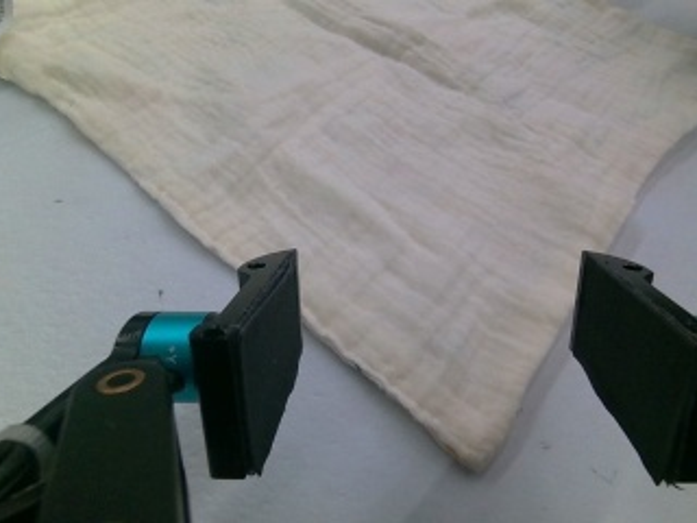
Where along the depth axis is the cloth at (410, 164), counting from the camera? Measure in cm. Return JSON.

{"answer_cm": 20.1}

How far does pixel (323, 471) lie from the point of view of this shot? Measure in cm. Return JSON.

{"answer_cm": 12.8}

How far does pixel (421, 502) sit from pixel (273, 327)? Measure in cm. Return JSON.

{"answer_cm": 7.3}

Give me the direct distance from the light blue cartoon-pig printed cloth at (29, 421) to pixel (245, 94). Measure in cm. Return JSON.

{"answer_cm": null}

